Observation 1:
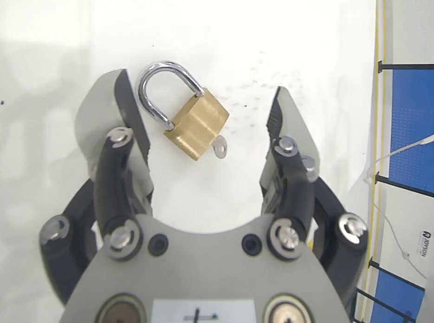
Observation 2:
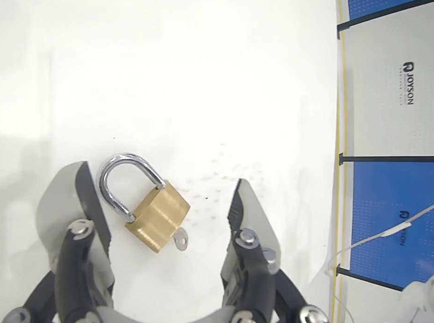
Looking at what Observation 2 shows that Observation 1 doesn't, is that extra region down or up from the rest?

up

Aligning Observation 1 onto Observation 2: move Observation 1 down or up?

down

